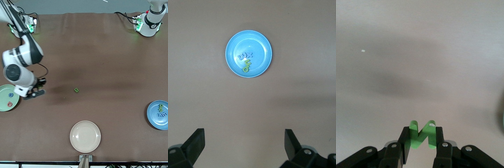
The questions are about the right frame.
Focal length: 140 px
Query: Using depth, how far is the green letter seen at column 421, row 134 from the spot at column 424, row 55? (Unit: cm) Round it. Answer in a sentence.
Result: The green letter seen at column 421, row 134 and the spot at column 424, row 55 are 17 centimeters apart.
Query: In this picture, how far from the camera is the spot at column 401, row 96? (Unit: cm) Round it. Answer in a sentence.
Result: In camera coordinates, the spot at column 401, row 96 has a depth of 30 centimeters.
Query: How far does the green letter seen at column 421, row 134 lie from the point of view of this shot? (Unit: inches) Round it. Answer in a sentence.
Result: The distance between the lens and the green letter seen at column 421, row 134 is 6 inches.
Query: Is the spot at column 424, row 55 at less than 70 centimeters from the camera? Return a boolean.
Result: True
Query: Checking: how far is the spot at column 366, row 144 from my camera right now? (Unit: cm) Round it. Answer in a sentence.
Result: The distance from the camera to the spot at column 366, row 144 is 36 centimeters.
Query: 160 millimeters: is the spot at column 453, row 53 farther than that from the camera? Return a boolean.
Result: True
